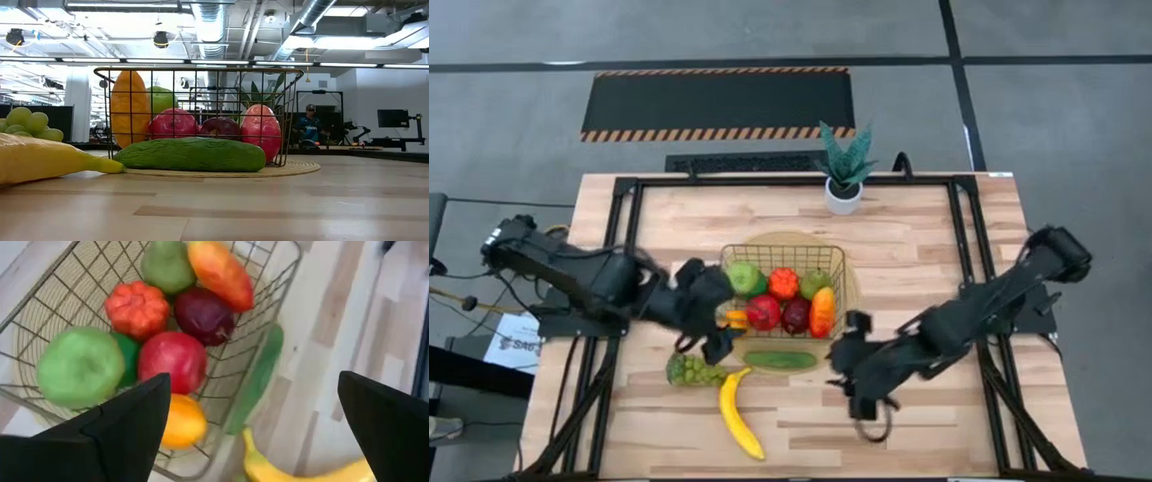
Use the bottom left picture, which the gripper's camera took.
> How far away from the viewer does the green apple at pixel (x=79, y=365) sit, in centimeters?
23.5 cm
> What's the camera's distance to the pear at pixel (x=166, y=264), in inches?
13.3 in
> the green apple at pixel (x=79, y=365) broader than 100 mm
no
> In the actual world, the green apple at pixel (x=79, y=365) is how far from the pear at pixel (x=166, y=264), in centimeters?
16.7 cm
